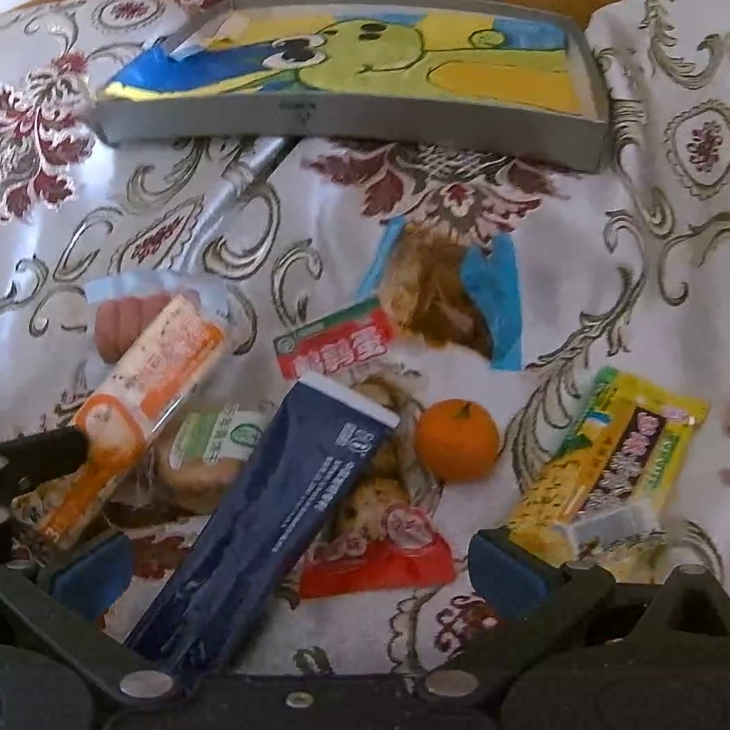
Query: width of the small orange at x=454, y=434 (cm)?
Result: roughly 3.5 cm
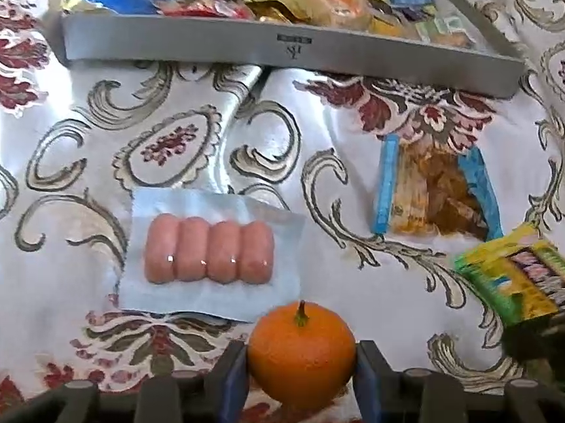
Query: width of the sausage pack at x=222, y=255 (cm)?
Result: roughly 6.3 cm
